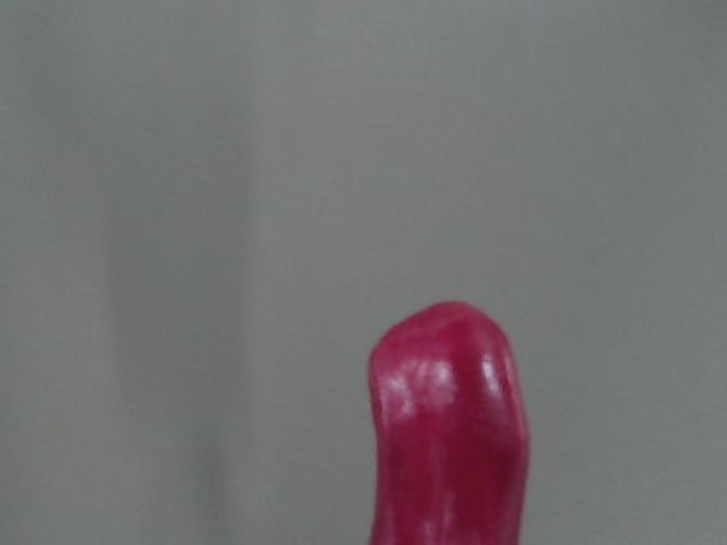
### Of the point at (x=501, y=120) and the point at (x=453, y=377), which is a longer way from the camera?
the point at (x=501, y=120)

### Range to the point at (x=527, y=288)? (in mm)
277 millimetres

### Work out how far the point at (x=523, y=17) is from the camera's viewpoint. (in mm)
277 millimetres

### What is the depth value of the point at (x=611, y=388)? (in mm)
277 millimetres

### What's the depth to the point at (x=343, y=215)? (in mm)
276 millimetres

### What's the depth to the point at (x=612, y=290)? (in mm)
277 millimetres

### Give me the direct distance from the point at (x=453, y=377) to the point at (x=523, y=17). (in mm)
175 millimetres

